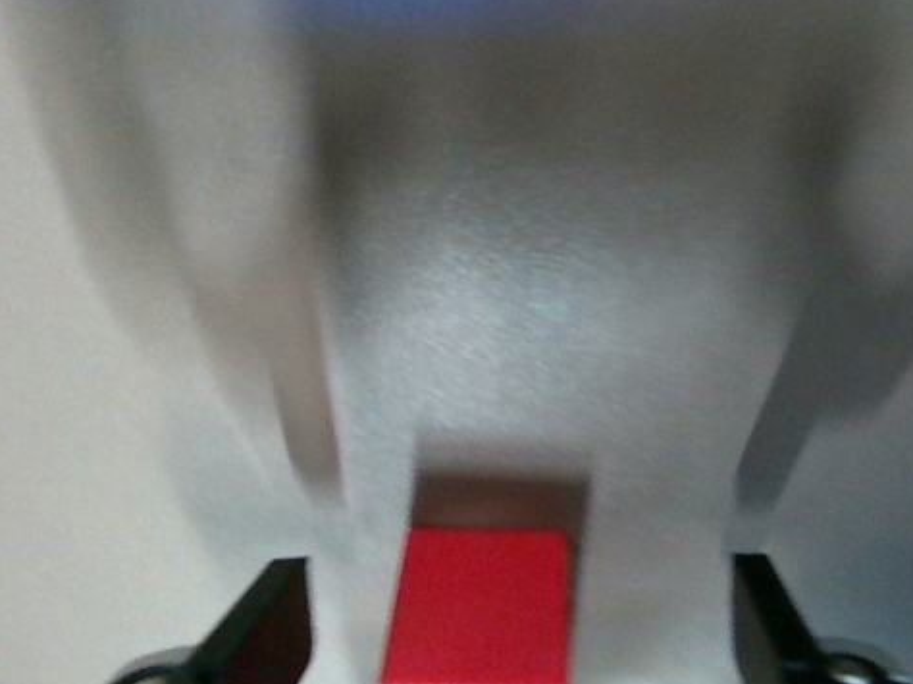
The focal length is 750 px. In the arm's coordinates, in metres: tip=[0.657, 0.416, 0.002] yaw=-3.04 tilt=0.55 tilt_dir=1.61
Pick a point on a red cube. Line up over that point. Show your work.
Red cube: pixel (476, 636)
Going straight down, the gripper lands at: (522, 571)
Gap right in the picture ~ -0.007 m
Gap up in the picture ~ 0.008 m, ignoring height (the point only appears below the landing spot because of the viewpoint)
Picture right, in the arm's axes = (cos(yaw), sin(yaw)) = (cos(-3.04), sin(-3.04)) = (-0.995, -0.101)
Picture up, in the arm's axes = (-sin(yaw), cos(yaw)) = (0.101, -0.995)
Move = gap right * picture right + gap up * picture up = -0.007 * (-0.995, -0.101) + 0.008 * (0.101, -0.995) = (0.008, -0.007) m
Target = tip + move = (0.657, 0.416) + (0.008, -0.007) = (0.665, 0.409) m
Distance to move = sqrt(0.008**2 + (-0.007)**2) = 0.011 m
Lined up before the move (within 0.02 m)? 0.011 < 0.02, so yes
